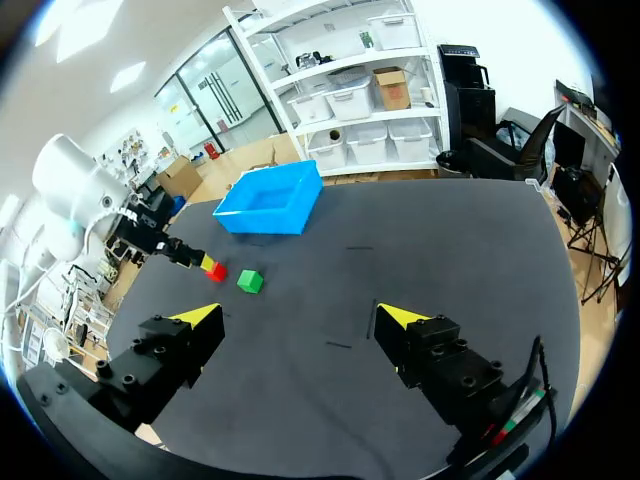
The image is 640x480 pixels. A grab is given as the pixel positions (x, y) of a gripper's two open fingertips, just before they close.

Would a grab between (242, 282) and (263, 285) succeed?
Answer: Yes

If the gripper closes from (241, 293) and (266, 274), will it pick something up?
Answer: Yes

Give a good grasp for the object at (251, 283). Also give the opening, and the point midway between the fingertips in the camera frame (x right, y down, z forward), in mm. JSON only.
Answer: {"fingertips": [[245, 301], [258, 266]], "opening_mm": 74, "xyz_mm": [-101, 91, 367]}

